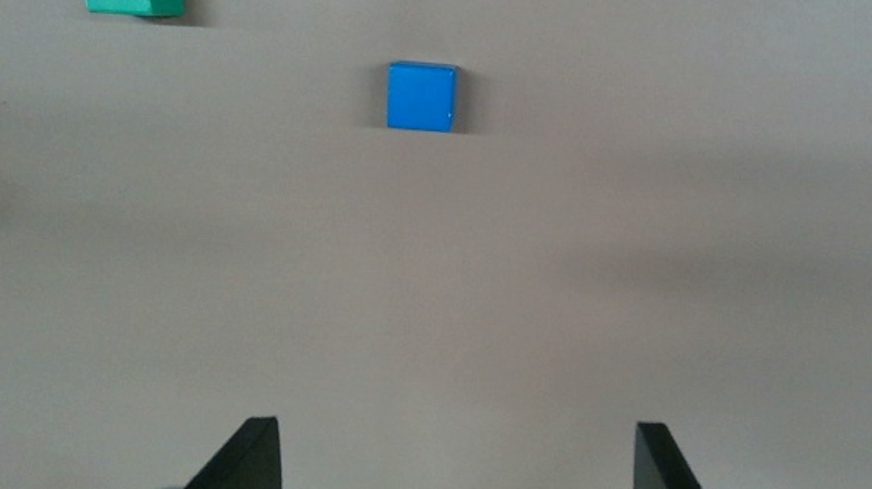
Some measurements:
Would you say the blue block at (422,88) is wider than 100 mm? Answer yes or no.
no
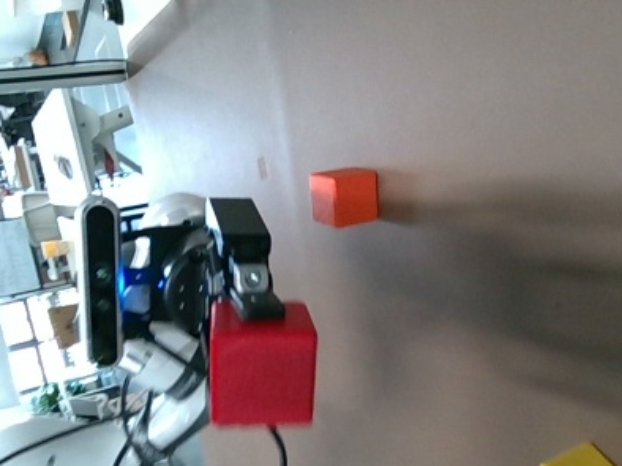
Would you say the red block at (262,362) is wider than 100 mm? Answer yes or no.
no
